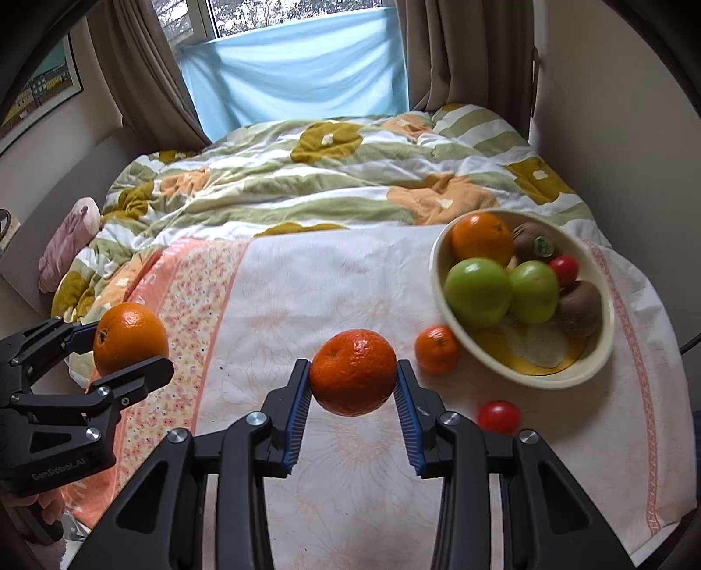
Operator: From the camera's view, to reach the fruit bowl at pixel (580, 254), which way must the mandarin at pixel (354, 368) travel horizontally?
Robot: right
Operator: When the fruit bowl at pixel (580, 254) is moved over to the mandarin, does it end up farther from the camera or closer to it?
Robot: closer
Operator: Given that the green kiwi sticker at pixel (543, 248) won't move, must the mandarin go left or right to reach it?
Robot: right
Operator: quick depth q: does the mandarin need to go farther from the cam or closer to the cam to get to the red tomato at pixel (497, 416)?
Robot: farther
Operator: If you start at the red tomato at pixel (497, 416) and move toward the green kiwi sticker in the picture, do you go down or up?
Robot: up
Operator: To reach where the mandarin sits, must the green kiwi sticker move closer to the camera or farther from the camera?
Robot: closer
